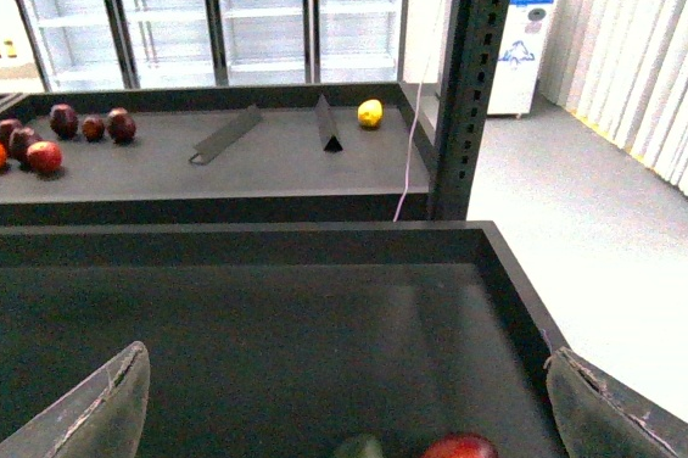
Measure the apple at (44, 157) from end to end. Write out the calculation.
True span ~ 7.5 cm
Endpoints: (44, 141), (44, 173)
Apparent span = 173 - 141 = 32 px
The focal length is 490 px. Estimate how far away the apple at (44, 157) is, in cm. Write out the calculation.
Depth = focal length * true span / apparent span = 490 * 7.5 / 32 = 114.8 cm
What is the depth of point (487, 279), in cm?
76.0
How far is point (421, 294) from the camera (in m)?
0.761
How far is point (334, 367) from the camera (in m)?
0.636
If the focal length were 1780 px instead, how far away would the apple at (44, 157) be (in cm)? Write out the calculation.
Depth = focal length * true span / apparent span = 1780 * 7.5 / 32 = 417.2 cm
